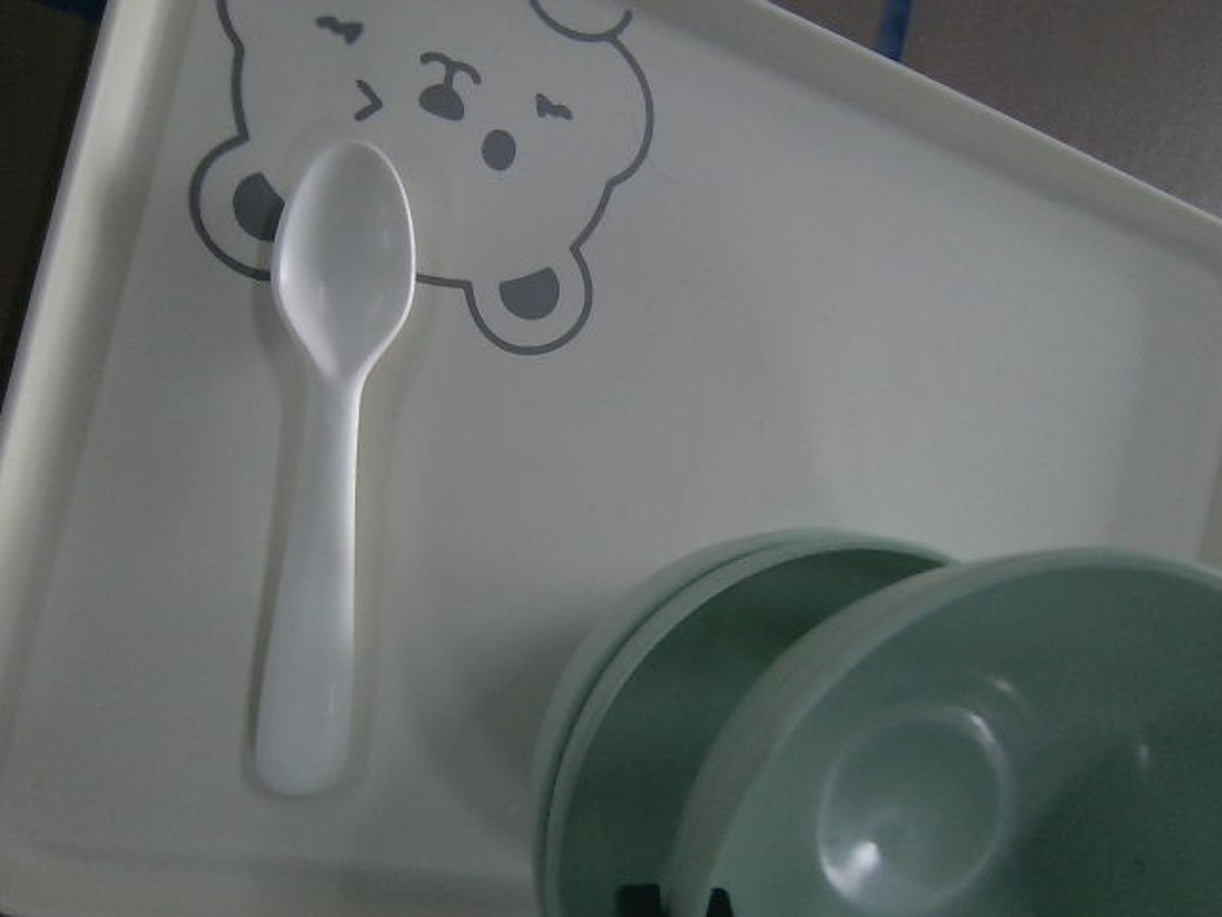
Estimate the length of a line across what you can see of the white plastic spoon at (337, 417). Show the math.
True span: about 16.1 cm
Edge pixels: (324, 789), (348, 144)
Apparent span = sqrt((348 - 324)^2 + (789 - 144)^2) = 645 px
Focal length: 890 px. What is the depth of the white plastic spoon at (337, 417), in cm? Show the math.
Distance = focal length * true span / apparent span = 890 * 16.1 / 645 = 22.2 cm
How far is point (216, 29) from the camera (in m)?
0.211
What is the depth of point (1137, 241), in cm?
31.0
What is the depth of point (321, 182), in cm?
21.3
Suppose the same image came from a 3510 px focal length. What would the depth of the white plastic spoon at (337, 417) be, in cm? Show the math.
Distance = focal length * true span / apparent span = 3510 * 16.1 / 645 = 87.6 cm
